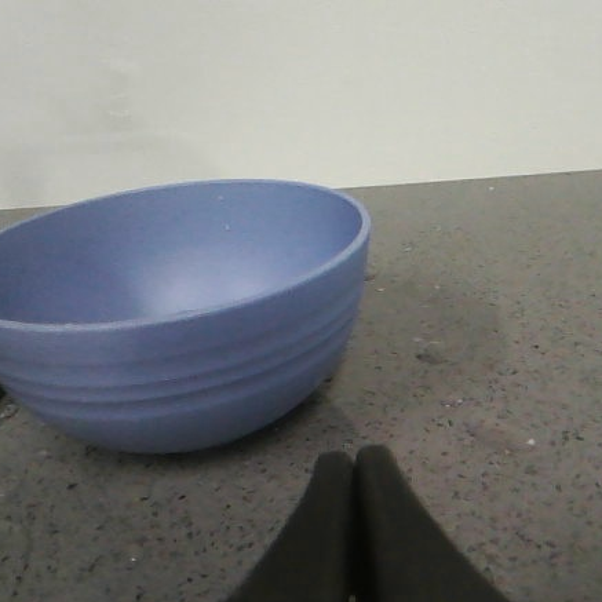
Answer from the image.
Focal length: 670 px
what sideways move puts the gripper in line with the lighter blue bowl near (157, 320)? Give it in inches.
For the lighter blue bowl near (157, 320): 2.1 in to the left.
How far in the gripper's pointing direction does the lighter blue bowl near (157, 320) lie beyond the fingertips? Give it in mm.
Looks like 73 mm.
